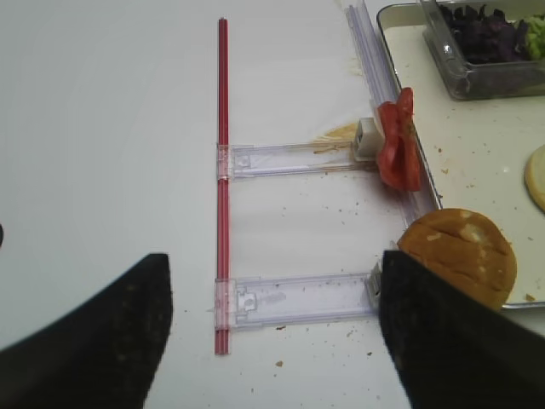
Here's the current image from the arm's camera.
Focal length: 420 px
Q1. what is distance between the spot at pixel (x=202, y=22) and the spot at pixel (x=266, y=256)
A. 0.706 m
B. 0.153 m
C. 0.328 m
D. 1.518 m
A1. C.

Q2. What's the range from the camera to the spot at pixel (x=354, y=392)?
A. 0.517 m
B. 0.296 m
A2. B.

Q3. In terms of distance to the camera, which is greater: the spot at pixel (x=202, y=22) or the spot at pixel (x=266, y=256)?
A. the spot at pixel (x=266, y=256)
B. the spot at pixel (x=202, y=22)
A3. B.

Q4. How far into the scene is the spot at pixel (x=399, y=95), counting from the camera?
A. 0.172 m
B. 0.367 m
C. 0.537 m
D. 0.251 m
A4. B.

Q5. Of the spot at pixel (x=77, y=58) and the spot at pixel (x=484, y=291), which has the smaller depth?
A. the spot at pixel (x=484, y=291)
B. the spot at pixel (x=77, y=58)
A5. A.

Q6. please estimate depth for the spot at pixel (x=168, y=323)
A. 0.116 m
B. 0.071 m
A6. A.

